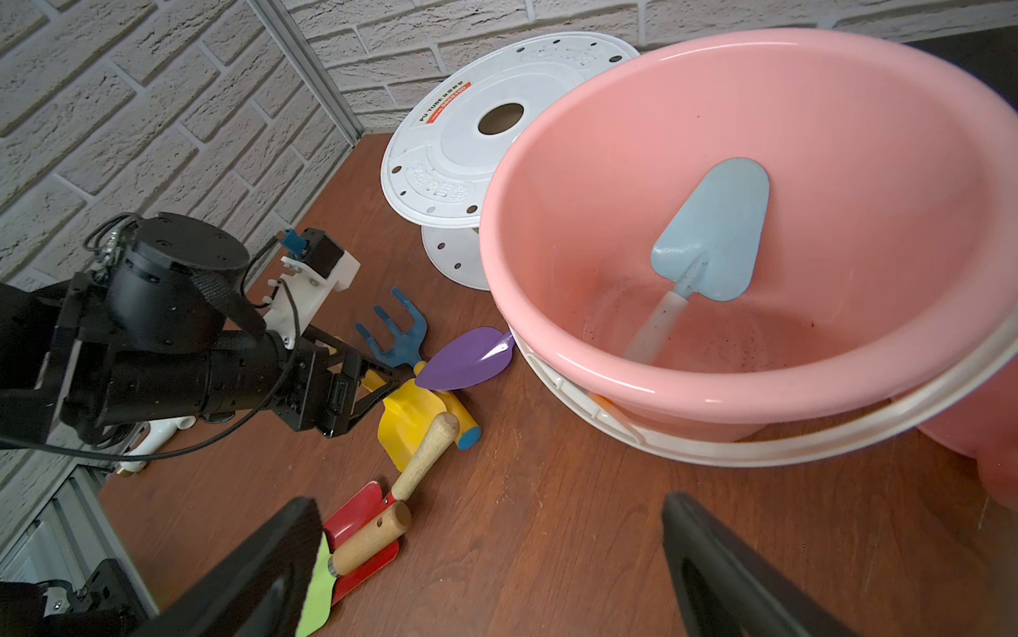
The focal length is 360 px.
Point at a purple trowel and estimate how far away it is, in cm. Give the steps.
Location: (475, 356)
Endpoints: (454, 340), (476, 383)
Size in pixels = sqrt((476 - 454)^2 + (383 - 340)^2) = 48 px
Actual size ≈ 5.2 cm
Depth = focal length * actual size / size in pixels = 360 * 5.2 / 48 = 39.0 cm
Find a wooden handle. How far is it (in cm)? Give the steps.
Location: (390, 525)
Endpoints: (329, 570), (409, 510)
Size in pixels = sqrt((409 - 329)^2 + (570 - 510)^2) = 100 px
Actual size ≈ 8.6 cm
Depth = focal length * actual size / size in pixels = 360 * 8.6 / 100 = 31.0 cm
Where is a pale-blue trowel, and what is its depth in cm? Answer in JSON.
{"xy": [708, 244], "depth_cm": 26.0}
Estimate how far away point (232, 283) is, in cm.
24.0
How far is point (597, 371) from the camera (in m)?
0.140
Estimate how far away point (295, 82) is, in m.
0.704
